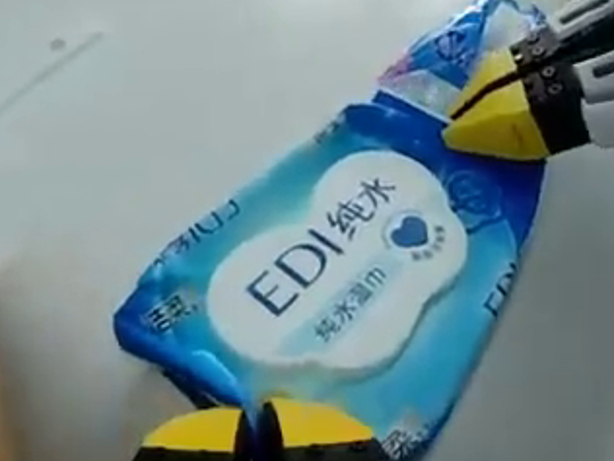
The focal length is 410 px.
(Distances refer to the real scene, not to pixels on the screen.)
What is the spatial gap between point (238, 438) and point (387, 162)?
128mm

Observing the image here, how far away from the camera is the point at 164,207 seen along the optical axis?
204 mm

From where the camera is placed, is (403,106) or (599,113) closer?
(599,113)

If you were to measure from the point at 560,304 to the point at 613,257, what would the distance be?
55 mm

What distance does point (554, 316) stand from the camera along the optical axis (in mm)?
173

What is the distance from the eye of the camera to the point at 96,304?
0.18 metres

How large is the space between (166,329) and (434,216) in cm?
11.1

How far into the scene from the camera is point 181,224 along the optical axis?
199mm

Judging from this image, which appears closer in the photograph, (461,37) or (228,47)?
(461,37)

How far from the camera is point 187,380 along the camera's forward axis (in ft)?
0.39

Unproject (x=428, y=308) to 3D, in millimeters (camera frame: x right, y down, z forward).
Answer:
(43, 27, 137)

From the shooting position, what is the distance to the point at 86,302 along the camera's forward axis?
176mm

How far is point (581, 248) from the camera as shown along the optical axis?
192 millimetres

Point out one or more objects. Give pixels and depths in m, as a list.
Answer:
- white desk (208, 30): 0.291 m

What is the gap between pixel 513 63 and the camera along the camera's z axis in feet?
0.48

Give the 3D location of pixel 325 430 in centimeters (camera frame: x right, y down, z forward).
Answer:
(0.6, 4.9, 9.3)

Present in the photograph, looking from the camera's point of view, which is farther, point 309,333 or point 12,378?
point 12,378

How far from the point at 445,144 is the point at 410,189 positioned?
0.03m
